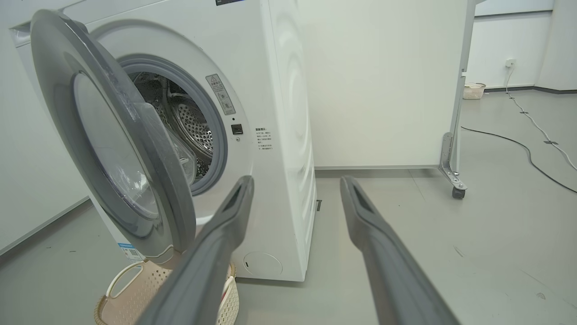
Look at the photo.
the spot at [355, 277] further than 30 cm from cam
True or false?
True.

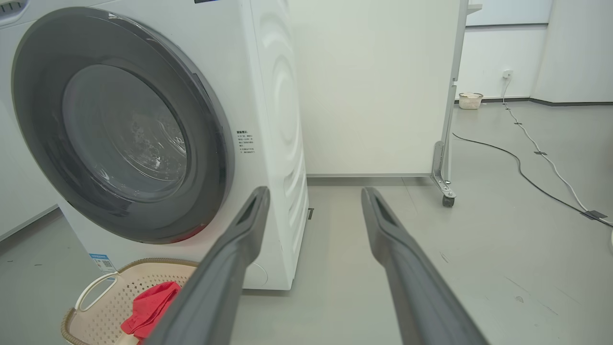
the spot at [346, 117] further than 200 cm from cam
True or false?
False.

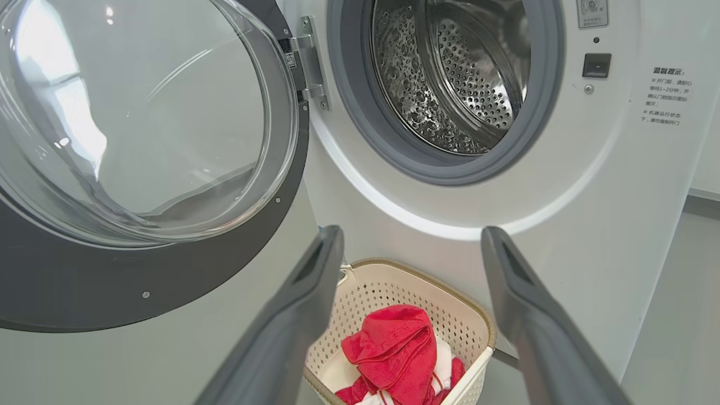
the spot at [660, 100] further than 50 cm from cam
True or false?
False.

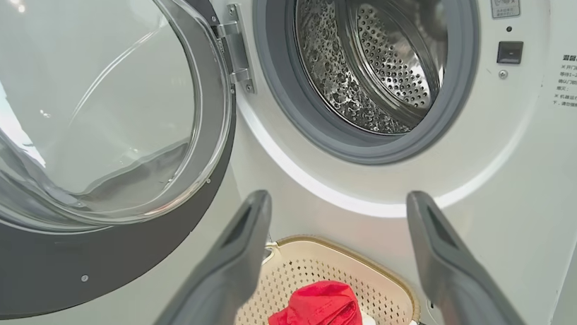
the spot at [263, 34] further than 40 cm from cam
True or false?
True.

